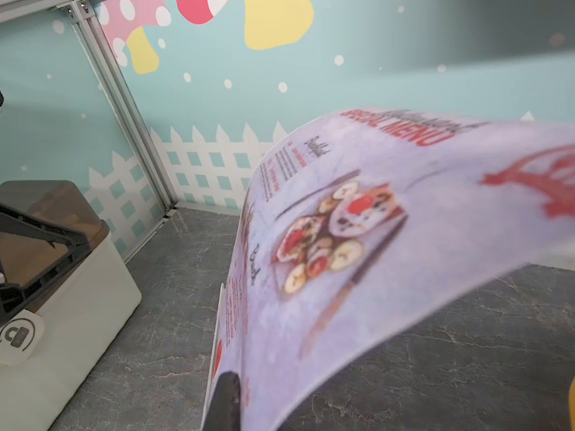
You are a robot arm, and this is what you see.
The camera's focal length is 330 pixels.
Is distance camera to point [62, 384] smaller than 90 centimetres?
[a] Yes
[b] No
a
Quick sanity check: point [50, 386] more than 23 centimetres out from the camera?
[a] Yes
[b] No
a
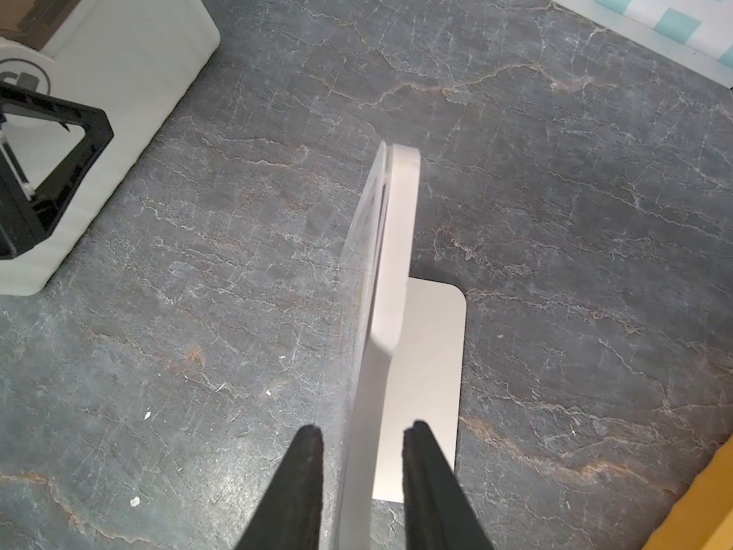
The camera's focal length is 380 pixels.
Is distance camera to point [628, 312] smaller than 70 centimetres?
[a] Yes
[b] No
a
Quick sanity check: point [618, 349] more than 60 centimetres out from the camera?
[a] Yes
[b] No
b
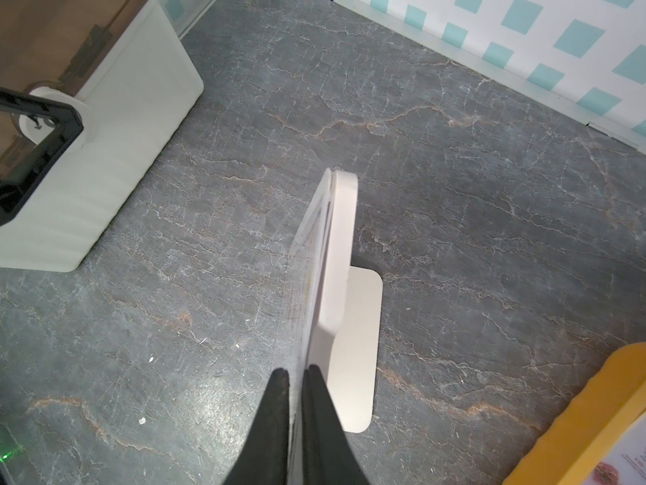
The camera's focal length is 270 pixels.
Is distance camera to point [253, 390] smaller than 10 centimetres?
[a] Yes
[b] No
b
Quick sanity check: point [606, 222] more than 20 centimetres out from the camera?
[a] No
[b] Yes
b
